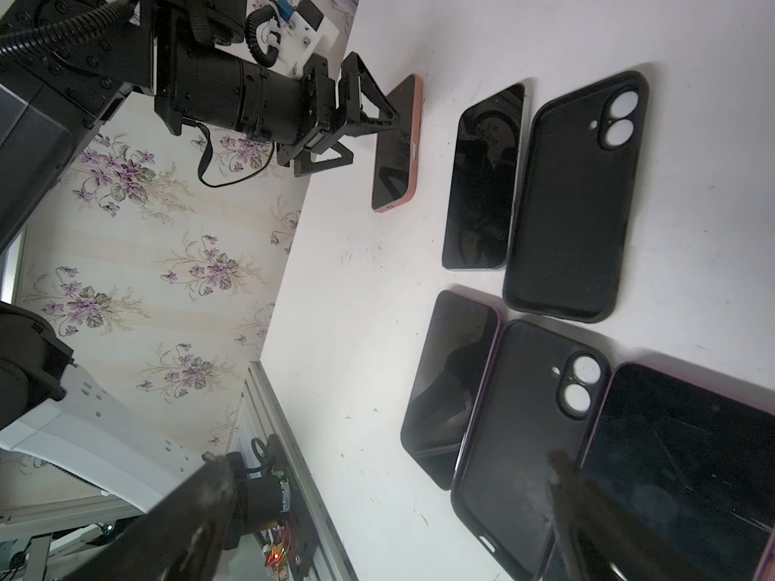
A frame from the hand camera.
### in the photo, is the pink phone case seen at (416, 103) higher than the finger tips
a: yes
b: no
a

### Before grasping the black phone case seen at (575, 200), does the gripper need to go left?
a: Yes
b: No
b

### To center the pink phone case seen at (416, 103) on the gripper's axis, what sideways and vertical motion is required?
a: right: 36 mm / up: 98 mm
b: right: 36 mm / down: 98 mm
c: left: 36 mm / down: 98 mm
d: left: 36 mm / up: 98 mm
a

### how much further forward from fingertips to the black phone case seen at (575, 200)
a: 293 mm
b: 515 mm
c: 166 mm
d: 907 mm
c

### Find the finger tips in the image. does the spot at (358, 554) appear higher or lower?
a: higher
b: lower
b

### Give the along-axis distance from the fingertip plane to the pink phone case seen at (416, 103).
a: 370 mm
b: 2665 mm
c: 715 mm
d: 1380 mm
a

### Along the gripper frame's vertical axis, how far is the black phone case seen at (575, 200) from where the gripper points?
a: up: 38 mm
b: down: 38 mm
a

